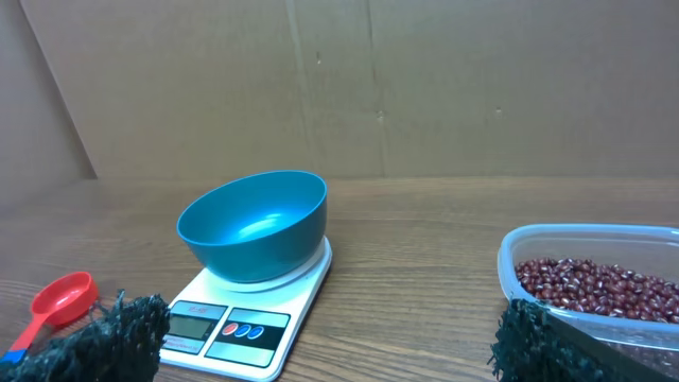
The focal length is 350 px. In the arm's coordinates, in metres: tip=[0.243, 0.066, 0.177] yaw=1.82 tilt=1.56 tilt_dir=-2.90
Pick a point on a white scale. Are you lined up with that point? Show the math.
White scale: pixel (228, 329)
Spot straight below the gripper: below the image
Offset right in the image: about -0.132 m
Offset up in the image: about 0.173 m
Image right, in the arm's axes = (cos(yaw), sin(yaw)) = (cos(1.82), sin(1.82)) = (-0.247, 0.969)
Image up, in the arm's axes = (-sin(yaw), cos(yaw)) = (-0.969, -0.247)
Move = offset right * image right + offset up * image up = -0.132 * (-0.247, 0.969) + 0.173 * (-0.969, -0.247) = (-0.135, -0.171) m
Target = tip + move = (0.243, 0.066) + (-0.135, -0.171) = (0.108, -0.105) m
Distance to move = sqrt((-0.135)^2 + (-0.171)^2) = 0.218 m
Lined up (within 0.02 m)? 0.218 >= 0.02, so no
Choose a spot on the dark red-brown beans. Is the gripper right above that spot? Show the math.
Dark red-brown beans: pixel (594, 287)
Spot straight below the gripper: below the image
Offset right in the image: about 0.186 m
Offset up in the image: about 0.144 m
Image right, in the arm's axes = (cos(yaw), sin(yaw)) = (cos(1.82), sin(1.82)) = (-0.247, 0.969)
Image up, in the arm's axes = (-sin(yaw), cos(yaw)) = (-0.969, -0.247)
Move = offset right * image right + offset up * image up = 0.186 * (-0.247, 0.969) + 0.144 * (-0.969, -0.247) = (-0.185, 0.145) m
Target = tip + move = (0.243, 0.066) + (-0.185, 0.145) = (0.058, 0.211) m
Distance to move = sqrt((-0.185)^2 + 0.145^2) = 0.235 m
Lined up (within 0.02 m)? 0.235 >= 0.02, so no
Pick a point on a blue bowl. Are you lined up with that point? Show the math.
Blue bowl: pixel (253, 225)
Spot straight below the gripper: below the image
Offset right in the image: about -0.135 m
Offset up in the image: about 0.324 m
Image right, in the arm's axes = (cos(yaw), sin(yaw)) = (cos(1.82), sin(1.82)) = (-0.247, 0.969)
Image up, in the arm's axes = (-sin(yaw), cos(yaw)) = (-0.969, -0.247)
Move = offset right * image right + offset up * image up = -0.135 * (-0.247, 0.969) + 0.324 * (-0.969, -0.247) = (-0.281, -0.211) m
Target = tip + move = (0.243, 0.066) + (-0.281, -0.211) = (-0.038, -0.145) m
Distance to move = sqrt((-0.281)^2 + (-0.211)^2) = 0.351 m
Lined up (within 0.02 m)? 0.351 >= 0.02, so no
